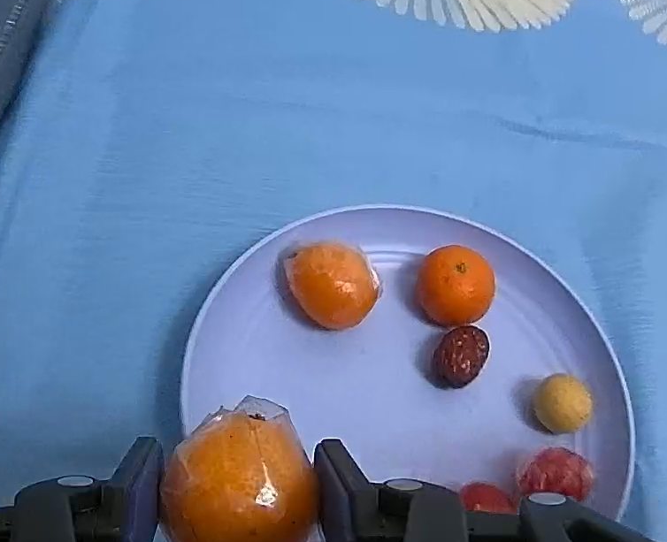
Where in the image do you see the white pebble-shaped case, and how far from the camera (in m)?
Not visible

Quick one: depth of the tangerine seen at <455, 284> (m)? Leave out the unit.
0.293

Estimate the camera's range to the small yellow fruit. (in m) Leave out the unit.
0.274

